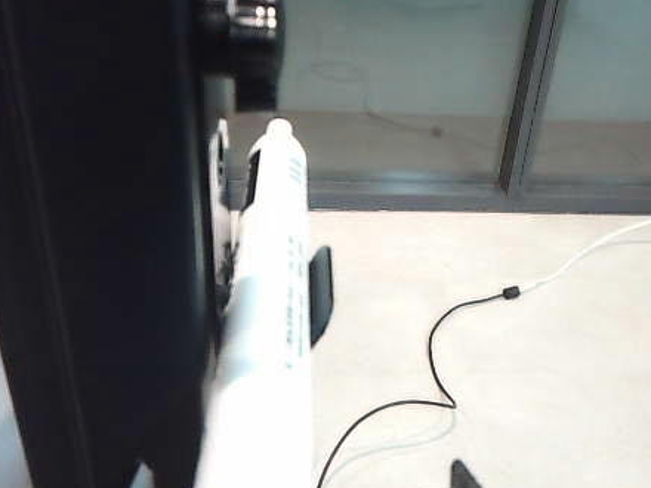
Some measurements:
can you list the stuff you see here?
white pen-like object, black upright part, black and white cable, pale floor, dark-framed glass panels

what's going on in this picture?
a white pen-like object with printing on its side is right up close next to a big black upright part, with a cable lying on a pale floor in front of glass panels.

Which has the lower depth value, the whitish-barrelled marker pen seen at column 265, row 346 or the surface at column 462, row 92? Answer in a sentence.
Of the whitish-barrelled marker pen seen at column 265, row 346 and the surface at column 462, row 92, the shallower in depth is the whitish-barrelled marker pen seen at column 265, row 346.

